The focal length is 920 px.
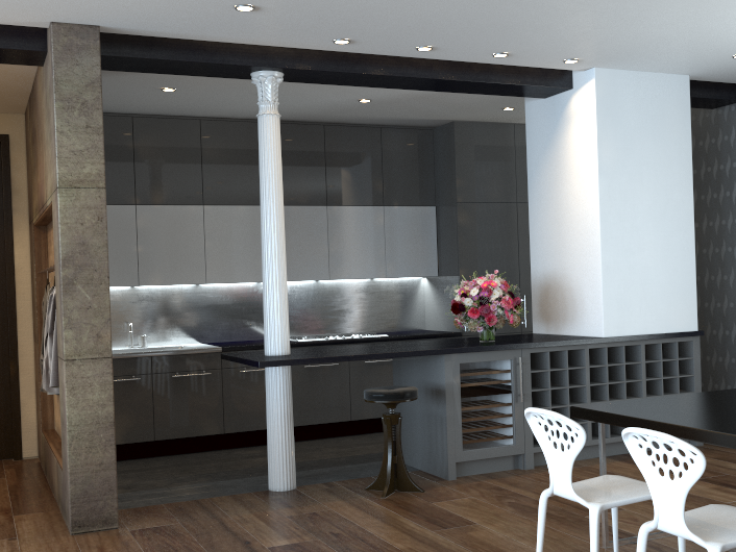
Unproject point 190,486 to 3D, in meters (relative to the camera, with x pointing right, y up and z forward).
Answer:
(-1.27, -1.51, 6.66)

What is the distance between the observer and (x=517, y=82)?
23.2ft

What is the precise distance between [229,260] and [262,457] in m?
1.92

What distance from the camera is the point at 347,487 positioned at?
6.39 meters

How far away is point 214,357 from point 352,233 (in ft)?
6.27

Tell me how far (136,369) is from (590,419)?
4462 millimetres

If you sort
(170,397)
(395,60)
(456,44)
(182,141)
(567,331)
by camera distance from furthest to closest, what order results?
(182,141)
(170,397)
(567,331)
(395,60)
(456,44)

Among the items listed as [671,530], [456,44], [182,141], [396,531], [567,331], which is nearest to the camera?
[671,530]

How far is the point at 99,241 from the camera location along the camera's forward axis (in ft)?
18.2

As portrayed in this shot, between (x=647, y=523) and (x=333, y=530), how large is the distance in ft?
7.31

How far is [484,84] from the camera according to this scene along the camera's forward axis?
7.03 meters

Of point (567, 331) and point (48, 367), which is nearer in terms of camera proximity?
point (48, 367)

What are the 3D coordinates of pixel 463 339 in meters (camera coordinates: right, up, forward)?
(0.78, -0.51, 7.47)

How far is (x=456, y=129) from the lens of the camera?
9080mm

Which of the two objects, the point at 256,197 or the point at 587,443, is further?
the point at 256,197

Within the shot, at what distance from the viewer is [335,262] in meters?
9.00

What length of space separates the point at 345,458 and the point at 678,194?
3.41 m

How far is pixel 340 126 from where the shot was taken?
29.7 feet

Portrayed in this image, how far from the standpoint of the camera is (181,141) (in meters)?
8.46

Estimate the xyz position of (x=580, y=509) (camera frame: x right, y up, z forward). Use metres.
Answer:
(1.28, -1.41, 5.49)

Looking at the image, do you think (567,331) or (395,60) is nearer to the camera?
(395,60)

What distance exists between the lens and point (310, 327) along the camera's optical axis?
928 centimetres

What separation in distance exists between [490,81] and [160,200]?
322 cm
